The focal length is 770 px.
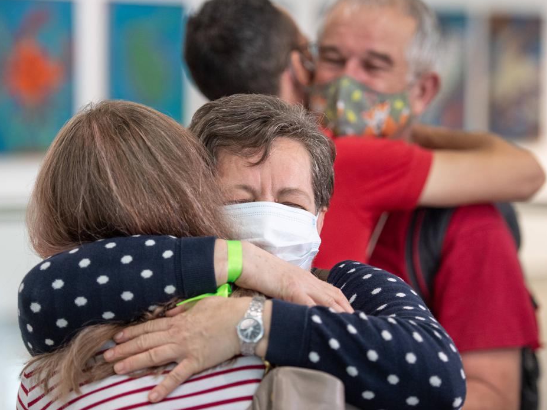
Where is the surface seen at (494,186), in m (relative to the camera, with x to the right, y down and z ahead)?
(0.65, -0.05, 2.28)

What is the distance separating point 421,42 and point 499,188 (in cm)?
58

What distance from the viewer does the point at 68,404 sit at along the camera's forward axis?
135 cm

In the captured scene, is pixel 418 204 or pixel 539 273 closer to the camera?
pixel 418 204

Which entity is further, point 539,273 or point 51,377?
point 539,273

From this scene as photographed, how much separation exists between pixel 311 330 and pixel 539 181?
4.65ft

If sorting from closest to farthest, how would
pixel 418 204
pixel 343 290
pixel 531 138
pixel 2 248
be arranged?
1. pixel 343 290
2. pixel 418 204
3. pixel 2 248
4. pixel 531 138

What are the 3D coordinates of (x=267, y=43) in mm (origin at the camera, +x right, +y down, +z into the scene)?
(-19, -514, 2454)

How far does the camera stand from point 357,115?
96.7 inches

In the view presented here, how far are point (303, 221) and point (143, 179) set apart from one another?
1.13 ft

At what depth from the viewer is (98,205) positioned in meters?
1.38

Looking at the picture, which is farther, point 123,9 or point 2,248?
point 123,9

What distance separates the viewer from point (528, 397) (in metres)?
2.34

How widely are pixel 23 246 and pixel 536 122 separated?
249 inches

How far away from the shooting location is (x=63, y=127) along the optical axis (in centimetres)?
150

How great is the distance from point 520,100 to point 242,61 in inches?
290

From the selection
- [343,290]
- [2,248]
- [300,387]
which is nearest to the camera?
[300,387]

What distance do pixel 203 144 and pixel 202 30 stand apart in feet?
3.41

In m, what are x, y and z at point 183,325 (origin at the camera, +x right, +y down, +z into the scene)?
(-0.16, 0.21, 1.33)

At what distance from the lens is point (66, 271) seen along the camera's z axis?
4.36ft

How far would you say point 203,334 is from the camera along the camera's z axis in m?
1.30

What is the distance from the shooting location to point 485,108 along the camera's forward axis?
9.07 m

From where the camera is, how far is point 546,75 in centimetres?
926
